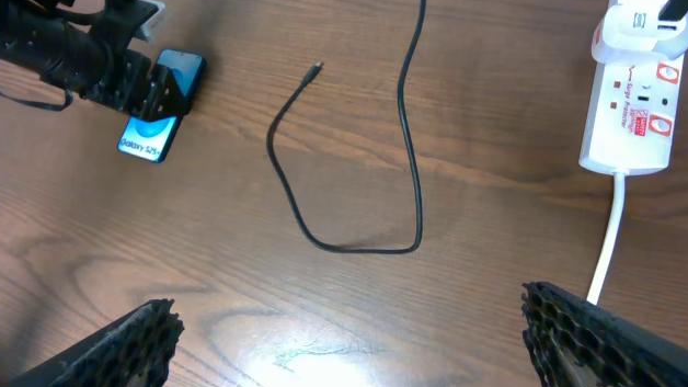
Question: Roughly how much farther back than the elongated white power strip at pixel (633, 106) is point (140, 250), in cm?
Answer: 9.8 centimeters.

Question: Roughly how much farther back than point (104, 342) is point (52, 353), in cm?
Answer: 35.2 centimeters.

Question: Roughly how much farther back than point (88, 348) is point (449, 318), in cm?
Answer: 27.6 centimeters.

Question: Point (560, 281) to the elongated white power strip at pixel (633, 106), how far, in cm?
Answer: 17.5 centimeters.

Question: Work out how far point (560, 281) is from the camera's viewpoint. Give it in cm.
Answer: 33.2 centimeters.

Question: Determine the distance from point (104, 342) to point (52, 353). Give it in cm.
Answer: 49.5 centimeters.

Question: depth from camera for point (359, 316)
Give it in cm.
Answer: 36.0 centimeters.

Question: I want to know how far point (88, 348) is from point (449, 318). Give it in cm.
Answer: 32.7 centimeters.

